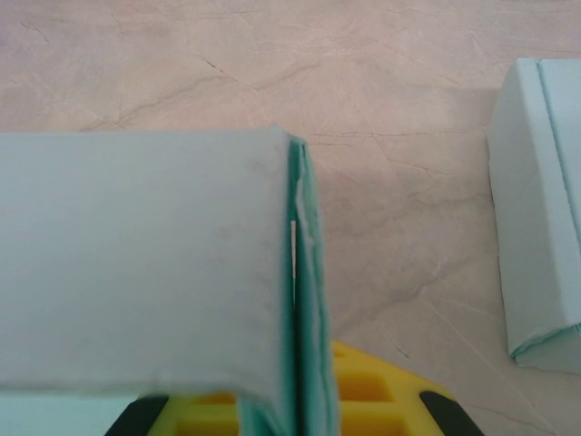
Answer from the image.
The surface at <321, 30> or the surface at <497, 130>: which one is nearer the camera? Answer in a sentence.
That's the surface at <497, 130>.
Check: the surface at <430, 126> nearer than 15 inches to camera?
yes
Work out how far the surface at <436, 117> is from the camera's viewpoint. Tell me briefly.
About 7.0 inches.
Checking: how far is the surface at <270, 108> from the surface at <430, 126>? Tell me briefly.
About 3.3 inches, straight-line.
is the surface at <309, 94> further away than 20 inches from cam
no
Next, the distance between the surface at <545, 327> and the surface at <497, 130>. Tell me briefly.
approx 3.4 inches
